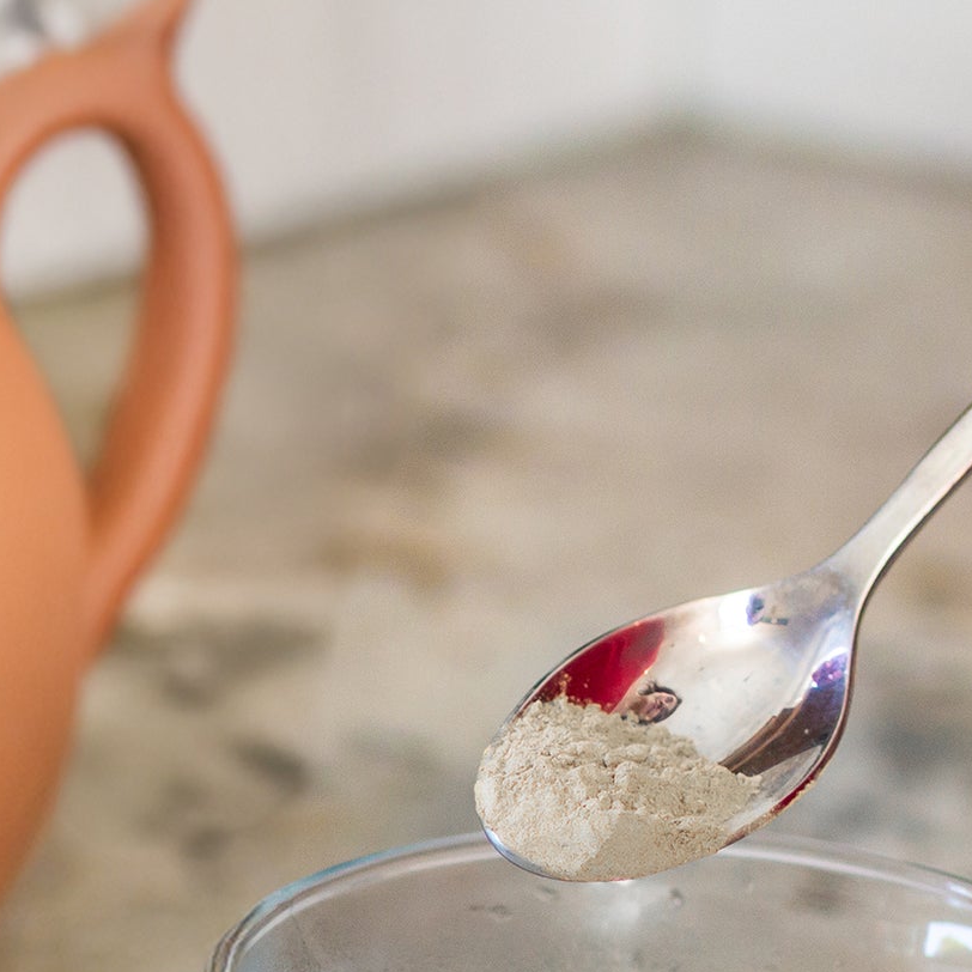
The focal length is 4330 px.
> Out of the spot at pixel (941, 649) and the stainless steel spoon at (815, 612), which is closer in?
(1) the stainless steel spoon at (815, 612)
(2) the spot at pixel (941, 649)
(1)
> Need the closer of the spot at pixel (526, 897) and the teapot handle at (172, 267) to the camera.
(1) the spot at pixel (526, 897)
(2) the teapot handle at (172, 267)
(1)
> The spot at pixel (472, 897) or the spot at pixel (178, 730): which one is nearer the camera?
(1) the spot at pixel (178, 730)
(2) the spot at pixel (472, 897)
(2)
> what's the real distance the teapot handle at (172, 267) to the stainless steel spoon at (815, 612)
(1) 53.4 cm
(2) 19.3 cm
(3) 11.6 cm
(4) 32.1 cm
(3)
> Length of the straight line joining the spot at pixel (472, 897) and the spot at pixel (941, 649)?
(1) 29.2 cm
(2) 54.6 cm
(1)
